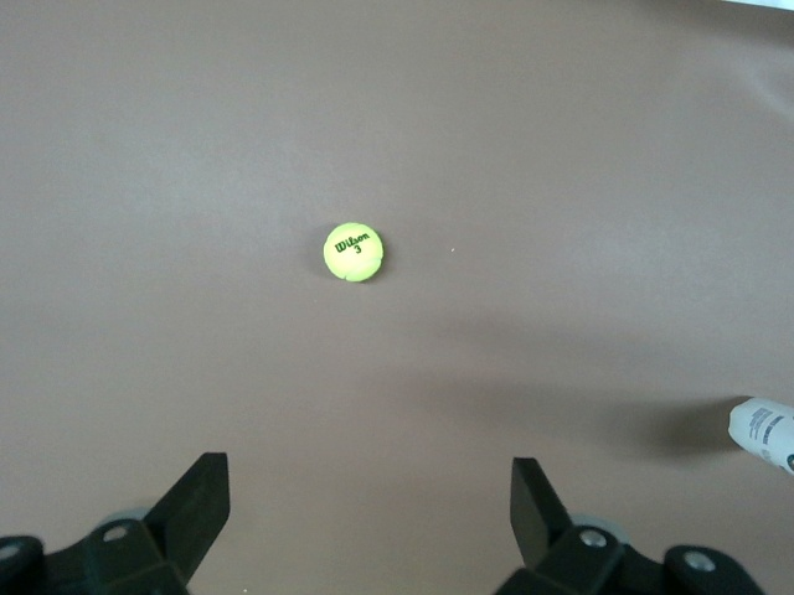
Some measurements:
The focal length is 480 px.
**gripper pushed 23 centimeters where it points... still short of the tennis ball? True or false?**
True.

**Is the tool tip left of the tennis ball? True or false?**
False.

